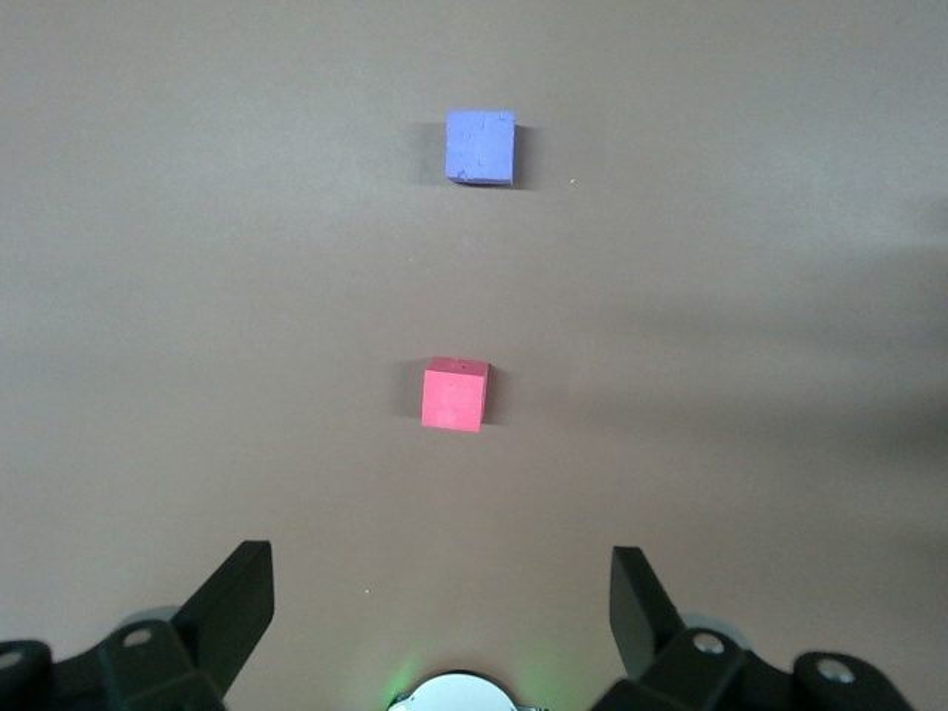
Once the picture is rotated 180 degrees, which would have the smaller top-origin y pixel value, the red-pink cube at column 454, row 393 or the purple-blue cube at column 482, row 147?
the red-pink cube
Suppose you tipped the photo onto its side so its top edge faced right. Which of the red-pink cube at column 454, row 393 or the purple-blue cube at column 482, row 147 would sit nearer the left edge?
the red-pink cube
